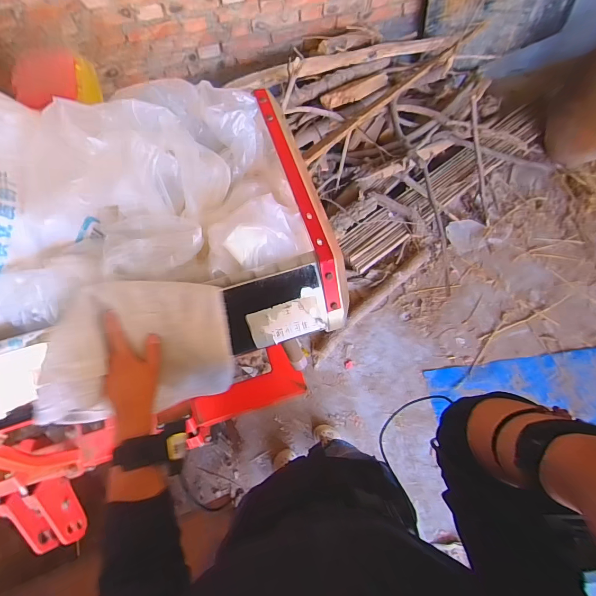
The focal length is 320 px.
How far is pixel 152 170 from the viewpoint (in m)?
0.46

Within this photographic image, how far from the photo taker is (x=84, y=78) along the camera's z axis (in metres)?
0.95

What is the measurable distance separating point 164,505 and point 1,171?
480 millimetres

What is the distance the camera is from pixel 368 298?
1.46 metres

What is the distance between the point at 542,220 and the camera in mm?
1590

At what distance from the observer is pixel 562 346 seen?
4.312 ft

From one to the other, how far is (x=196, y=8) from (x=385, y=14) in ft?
2.76

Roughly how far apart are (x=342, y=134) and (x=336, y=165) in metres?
0.24

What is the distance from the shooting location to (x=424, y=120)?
4.826ft

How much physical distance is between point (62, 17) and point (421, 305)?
5.944 ft

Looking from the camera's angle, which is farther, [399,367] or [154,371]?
[399,367]

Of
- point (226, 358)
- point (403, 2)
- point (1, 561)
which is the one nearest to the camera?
point (226, 358)

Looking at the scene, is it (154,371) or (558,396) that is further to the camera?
(558,396)

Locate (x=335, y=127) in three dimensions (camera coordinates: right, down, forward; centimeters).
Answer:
(16.2, -74.0, 139.7)

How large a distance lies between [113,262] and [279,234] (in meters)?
0.24

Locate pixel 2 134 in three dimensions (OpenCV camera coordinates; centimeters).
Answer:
(-39.7, -22.0, 43.3)

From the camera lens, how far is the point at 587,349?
130.9cm

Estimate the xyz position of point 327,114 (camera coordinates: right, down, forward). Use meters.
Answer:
(0.125, -0.769, 1.348)

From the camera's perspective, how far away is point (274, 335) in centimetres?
52.2

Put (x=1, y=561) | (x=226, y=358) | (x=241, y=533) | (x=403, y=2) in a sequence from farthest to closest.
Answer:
(x=403, y=2) > (x=1, y=561) > (x=226, y=358) > (x=241, y=533)

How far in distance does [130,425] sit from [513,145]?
2014mm

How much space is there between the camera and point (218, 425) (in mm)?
1208
